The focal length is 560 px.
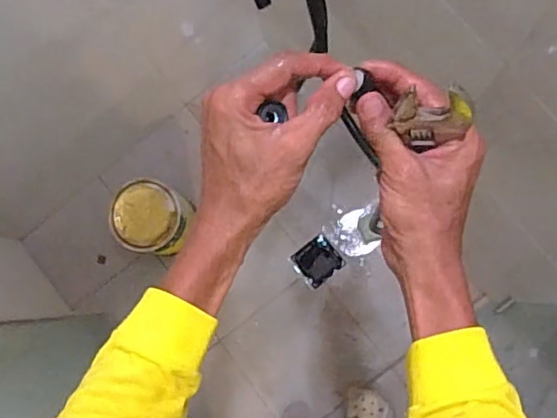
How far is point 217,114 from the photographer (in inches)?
15.30

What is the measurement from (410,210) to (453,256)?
1.77 inches

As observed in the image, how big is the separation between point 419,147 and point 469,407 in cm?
18.6

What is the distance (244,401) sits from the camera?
1.31 m

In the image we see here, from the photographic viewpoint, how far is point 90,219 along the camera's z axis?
136.0 centimetres

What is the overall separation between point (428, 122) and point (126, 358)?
10.44 inches

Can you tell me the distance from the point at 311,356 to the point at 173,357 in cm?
98.9

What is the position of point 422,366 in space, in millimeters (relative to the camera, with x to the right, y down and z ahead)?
(100, 111, 394)

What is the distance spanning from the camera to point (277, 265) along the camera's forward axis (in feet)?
4.47

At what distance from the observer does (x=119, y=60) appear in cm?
112.9

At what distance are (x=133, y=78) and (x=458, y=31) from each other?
0.76 meters

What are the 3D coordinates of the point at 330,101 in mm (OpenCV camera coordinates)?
(35, -74, 396)

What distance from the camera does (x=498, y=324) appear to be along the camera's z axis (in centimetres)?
130.5

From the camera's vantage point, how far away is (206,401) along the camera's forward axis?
1.32 metres

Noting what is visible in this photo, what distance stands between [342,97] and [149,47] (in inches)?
33.34

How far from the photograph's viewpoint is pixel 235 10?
49.59 inches

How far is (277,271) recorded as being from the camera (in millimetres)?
1359

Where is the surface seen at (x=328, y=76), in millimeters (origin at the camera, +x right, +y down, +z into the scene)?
(35, -93, 404)
